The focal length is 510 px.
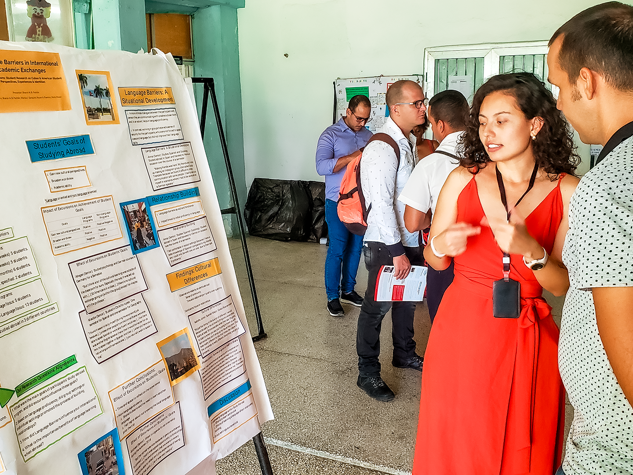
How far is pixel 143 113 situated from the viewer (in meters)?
1.23

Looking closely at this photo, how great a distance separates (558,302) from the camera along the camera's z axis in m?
4.00

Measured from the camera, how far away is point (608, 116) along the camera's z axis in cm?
90

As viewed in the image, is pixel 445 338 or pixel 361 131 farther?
pixel 361 131

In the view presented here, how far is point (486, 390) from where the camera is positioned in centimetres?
141

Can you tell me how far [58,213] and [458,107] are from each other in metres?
1.89

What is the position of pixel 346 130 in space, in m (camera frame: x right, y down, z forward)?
(0.24, -0.86, 4.11)

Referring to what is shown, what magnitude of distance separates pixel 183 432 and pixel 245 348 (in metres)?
0.31

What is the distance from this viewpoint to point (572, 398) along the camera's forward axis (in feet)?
3.28

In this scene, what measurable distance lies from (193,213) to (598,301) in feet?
3.08

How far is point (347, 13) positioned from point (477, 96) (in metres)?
4.36

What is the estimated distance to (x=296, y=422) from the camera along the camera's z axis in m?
2.38

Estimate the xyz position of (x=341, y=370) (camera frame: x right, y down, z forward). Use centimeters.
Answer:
(14, 75, 289)

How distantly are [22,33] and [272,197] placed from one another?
351 cm

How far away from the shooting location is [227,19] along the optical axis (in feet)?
19.4

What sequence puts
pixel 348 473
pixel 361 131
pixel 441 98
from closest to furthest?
pixel 348 473, pixel 441 98, pixel 361 131

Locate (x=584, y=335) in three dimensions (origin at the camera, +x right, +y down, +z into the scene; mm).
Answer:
(479, 175, 922)

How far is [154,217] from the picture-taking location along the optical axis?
1.21 meters

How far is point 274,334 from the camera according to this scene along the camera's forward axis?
3.38 m

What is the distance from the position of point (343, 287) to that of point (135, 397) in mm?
3051

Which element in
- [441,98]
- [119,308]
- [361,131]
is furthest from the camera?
[361,131]

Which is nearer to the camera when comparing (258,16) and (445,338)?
(445,338)

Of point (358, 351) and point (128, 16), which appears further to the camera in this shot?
point (128, 16)
